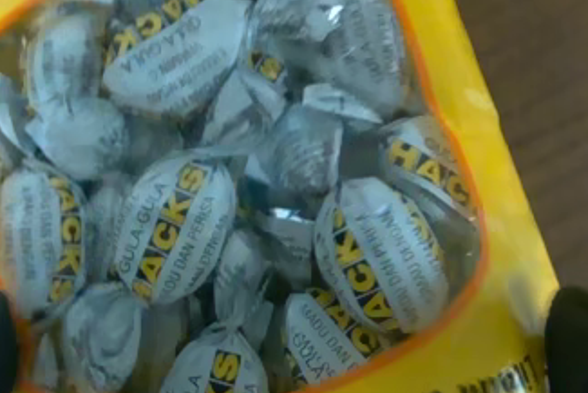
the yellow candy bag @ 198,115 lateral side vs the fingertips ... Left
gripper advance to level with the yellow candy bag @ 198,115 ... 2 centimetres
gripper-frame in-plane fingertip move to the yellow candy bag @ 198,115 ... 1 centimetre left and 3 centimetres up
